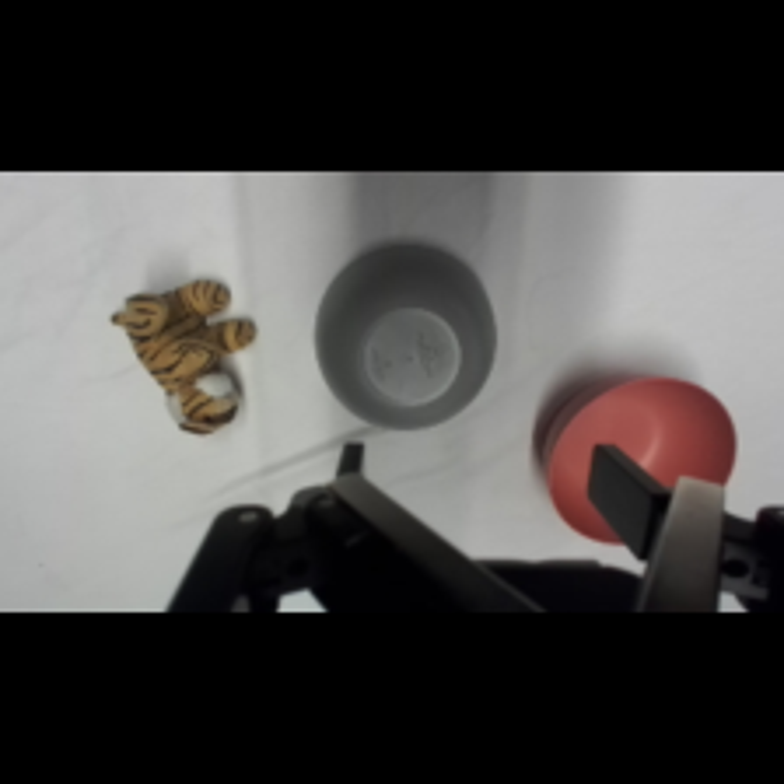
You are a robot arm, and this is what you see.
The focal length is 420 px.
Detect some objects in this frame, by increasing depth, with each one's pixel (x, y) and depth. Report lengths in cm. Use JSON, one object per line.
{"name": "gray bowl", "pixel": [407, 337], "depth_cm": 35.3}
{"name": "tiger plush toy", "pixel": [173, 337], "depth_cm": 35.6}
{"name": "red bowl", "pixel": [673, 428], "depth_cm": 44.5}

